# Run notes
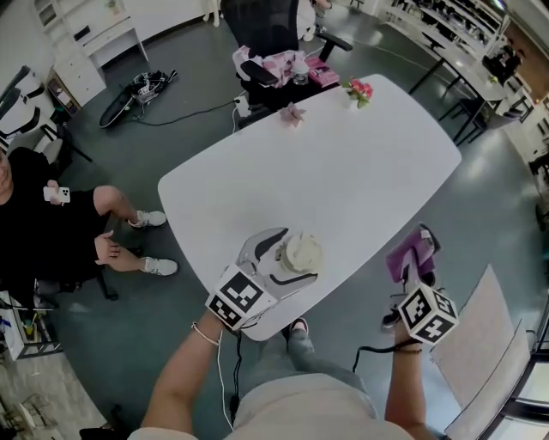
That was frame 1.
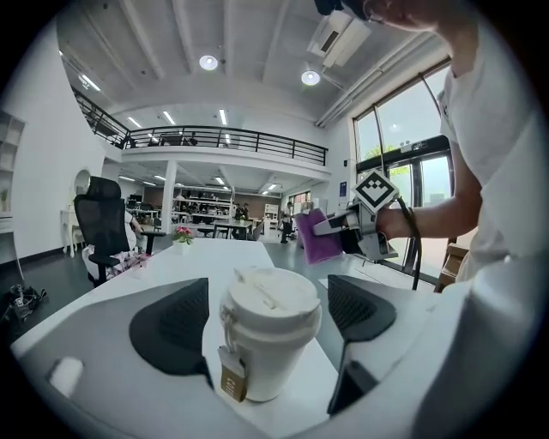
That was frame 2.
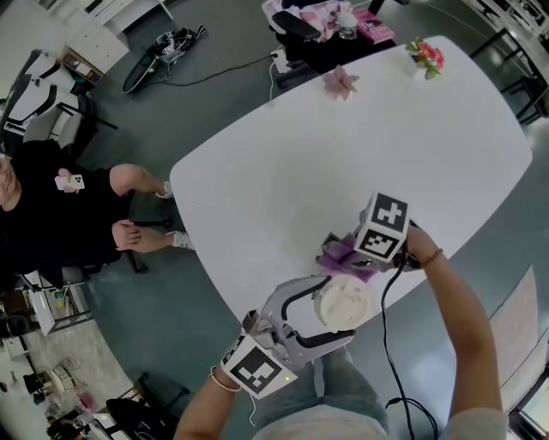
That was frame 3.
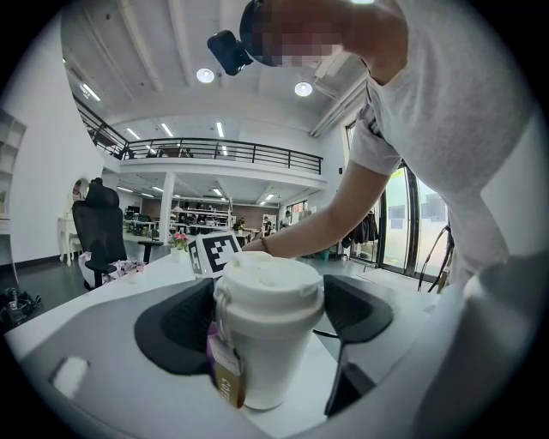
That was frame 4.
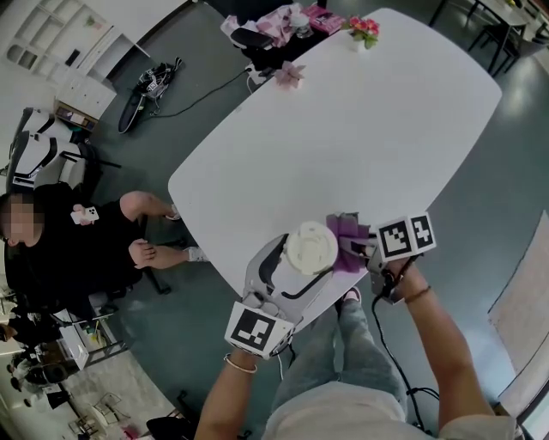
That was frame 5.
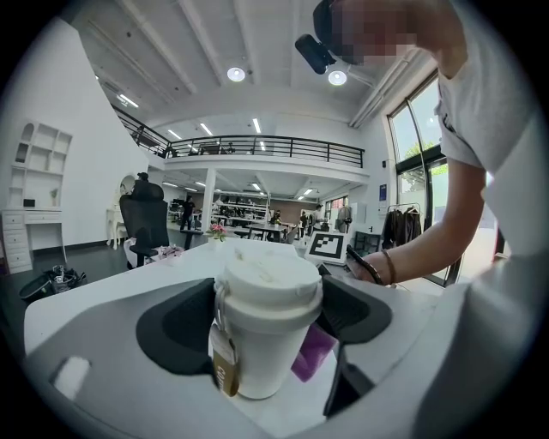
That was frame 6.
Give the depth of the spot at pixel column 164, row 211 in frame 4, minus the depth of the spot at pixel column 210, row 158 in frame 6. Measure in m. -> -0.77 metres
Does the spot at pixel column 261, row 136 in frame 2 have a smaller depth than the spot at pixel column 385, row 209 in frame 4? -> no
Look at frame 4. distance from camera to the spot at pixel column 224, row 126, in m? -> around 5.31 metres
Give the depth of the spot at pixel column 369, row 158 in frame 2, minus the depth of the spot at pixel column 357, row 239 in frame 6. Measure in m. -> -0.76 metres
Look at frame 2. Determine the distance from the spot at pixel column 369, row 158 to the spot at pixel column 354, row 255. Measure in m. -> around 2.99 metres
